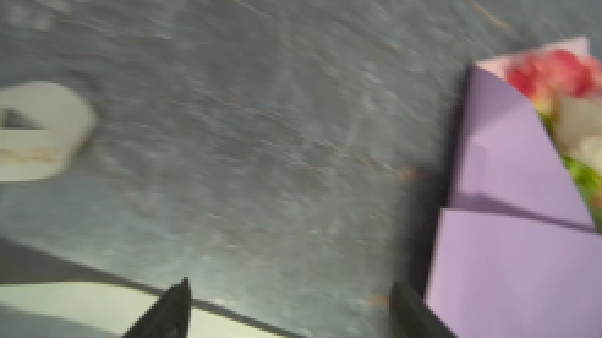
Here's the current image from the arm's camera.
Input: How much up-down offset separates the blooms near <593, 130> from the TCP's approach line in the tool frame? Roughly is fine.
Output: 1 centimetre up
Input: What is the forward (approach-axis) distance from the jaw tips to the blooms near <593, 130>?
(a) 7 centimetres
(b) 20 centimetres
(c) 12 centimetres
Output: c
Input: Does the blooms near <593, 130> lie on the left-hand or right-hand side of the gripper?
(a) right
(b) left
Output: a
